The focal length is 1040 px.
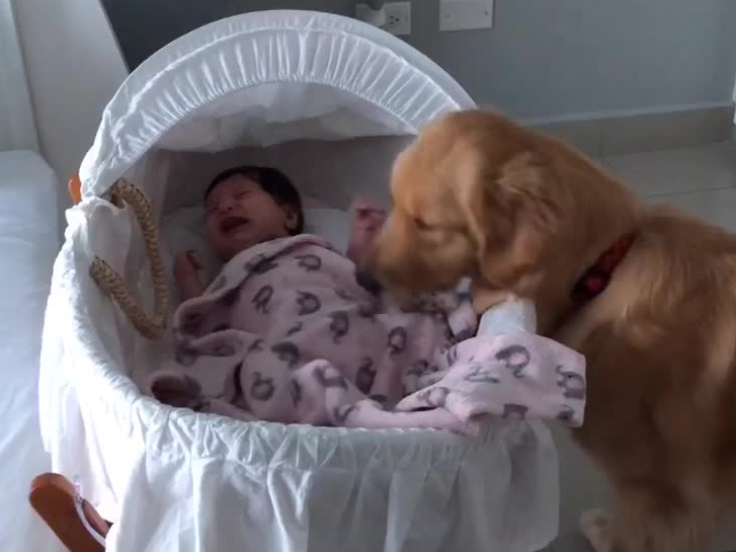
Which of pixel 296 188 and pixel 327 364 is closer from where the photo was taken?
pixel 327 364

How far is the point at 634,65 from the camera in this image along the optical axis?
3.03 metres

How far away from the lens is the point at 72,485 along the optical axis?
4.09ft

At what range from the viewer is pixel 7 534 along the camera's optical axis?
138 cm

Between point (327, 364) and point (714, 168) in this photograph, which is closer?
point (327, 364)

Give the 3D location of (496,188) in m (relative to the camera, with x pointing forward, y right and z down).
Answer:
(1.37, 0.17, -0.12)

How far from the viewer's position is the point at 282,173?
2094 millimetres

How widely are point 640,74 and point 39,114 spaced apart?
1705 mm

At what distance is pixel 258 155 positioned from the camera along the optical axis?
215 centimetres

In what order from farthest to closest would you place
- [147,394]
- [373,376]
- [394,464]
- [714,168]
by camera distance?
1. [714,168]
2. [373,376]
3. [147,394]
4. [394,464]

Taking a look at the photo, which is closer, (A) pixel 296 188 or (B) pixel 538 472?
(B) pixel 538 472

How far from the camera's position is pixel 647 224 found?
150cm

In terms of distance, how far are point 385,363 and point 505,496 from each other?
485 mm

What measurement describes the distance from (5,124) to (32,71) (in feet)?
0.41

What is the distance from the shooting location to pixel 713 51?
9.93 ft

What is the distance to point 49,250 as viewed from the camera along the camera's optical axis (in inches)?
77.5

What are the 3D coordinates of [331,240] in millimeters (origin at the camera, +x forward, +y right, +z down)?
(2013, -69, -68)

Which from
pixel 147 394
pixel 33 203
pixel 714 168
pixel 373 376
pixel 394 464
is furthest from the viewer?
pixel 714 168

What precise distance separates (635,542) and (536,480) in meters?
0.54

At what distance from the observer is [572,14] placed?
2.91 metres

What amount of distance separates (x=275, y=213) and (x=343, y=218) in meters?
0.18

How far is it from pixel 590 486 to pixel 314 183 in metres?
0.83

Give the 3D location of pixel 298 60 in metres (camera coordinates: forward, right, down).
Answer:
(1.73, -0.11, -0.35)
